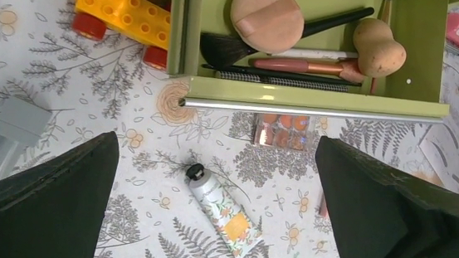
**Question:** Would swinging the camera right bring the egg-shaped sponge closer to the middle of the image? Format: JSON
**Answer:** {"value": "yes"}

**Question:** Which way could the orange toy car slide in the image and risk hitting the egg-shaped sponge, left or right? Format: JSON
**Answer:** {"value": "right"}

**Question:** If I push the orange toy car from its right side, will it move toward the centre or away from the centre of the photo? Format: JSON
**Answer:** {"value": "away from the centre"}

